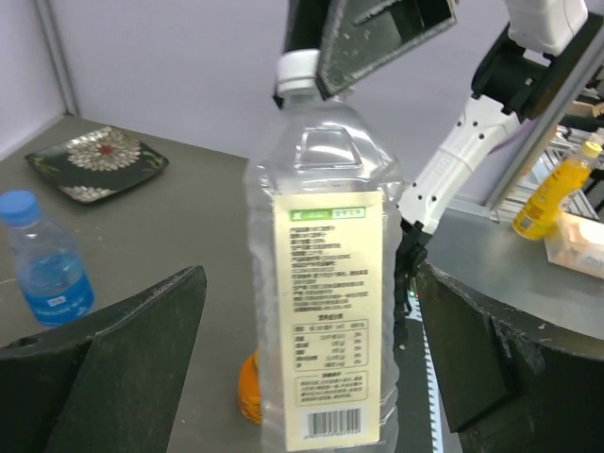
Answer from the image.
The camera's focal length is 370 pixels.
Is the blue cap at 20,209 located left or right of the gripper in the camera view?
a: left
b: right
a
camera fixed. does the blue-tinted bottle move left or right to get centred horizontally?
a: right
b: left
a
